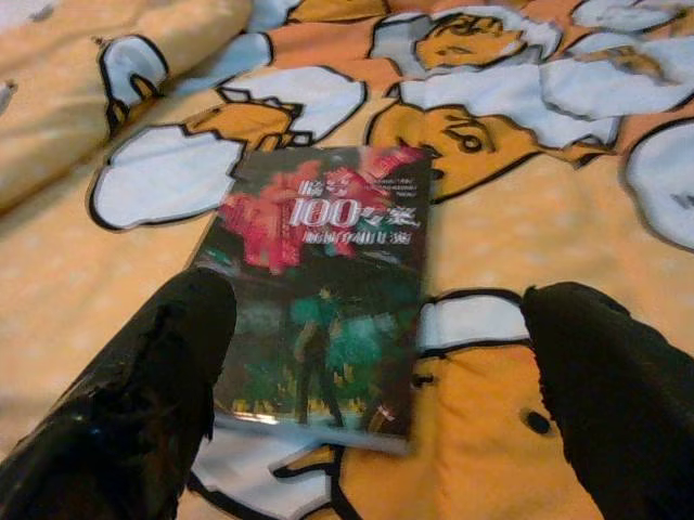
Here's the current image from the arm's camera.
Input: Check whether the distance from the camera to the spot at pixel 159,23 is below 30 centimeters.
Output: no
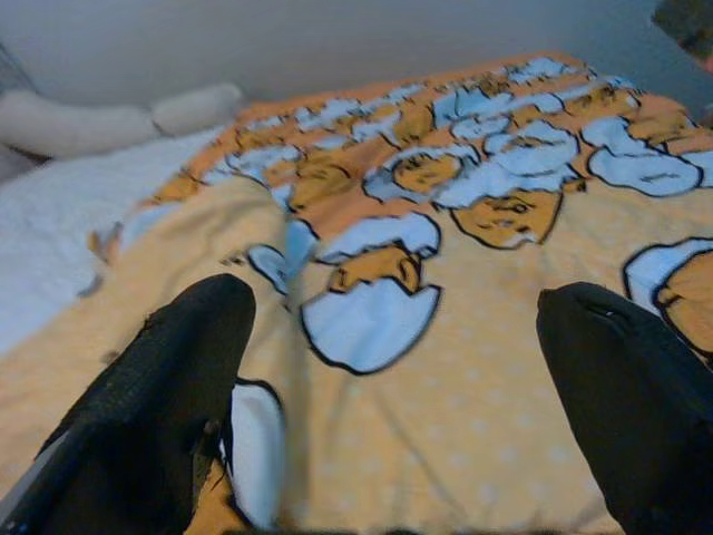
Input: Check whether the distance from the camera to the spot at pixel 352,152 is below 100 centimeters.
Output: yes
